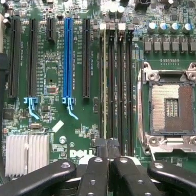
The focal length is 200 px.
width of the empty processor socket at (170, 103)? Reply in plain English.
My estimate is 5 cm.
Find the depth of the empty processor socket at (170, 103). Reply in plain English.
23 cm from the camera.
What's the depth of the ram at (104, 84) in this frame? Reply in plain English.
Approximately 23 cm.
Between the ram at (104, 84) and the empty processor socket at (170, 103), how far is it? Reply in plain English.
Roughly 8 cm.
